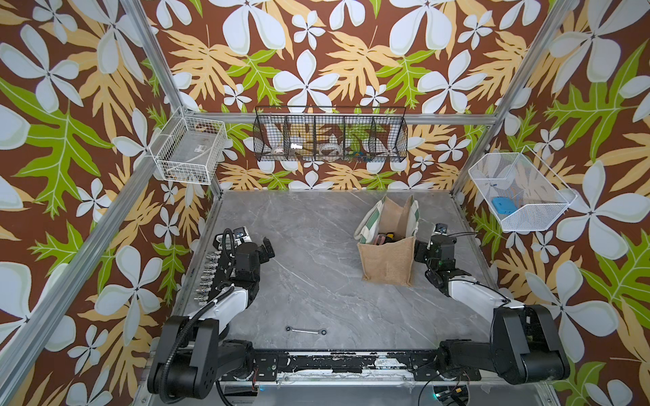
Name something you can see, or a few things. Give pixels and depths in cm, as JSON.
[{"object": "yellow black utility knife", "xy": [389, 237], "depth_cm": 101.9}, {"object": "pink art knife upright", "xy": [380, 240], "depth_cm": 99.7}, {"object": "green burlap christmas pouch", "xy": [393, 264], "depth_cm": 86.8}, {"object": "black wire basket", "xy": [316, 133], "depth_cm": 98.1}, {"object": "socket set rail", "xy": [203, 291], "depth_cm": 89.1}, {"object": "white mesh basket", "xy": [540, 196], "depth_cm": 76.7}]
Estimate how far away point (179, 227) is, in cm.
94.1
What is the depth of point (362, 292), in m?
0.909
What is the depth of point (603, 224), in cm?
58.7
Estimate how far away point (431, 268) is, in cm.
71.9
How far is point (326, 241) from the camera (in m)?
1.047
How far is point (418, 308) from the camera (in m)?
0.874
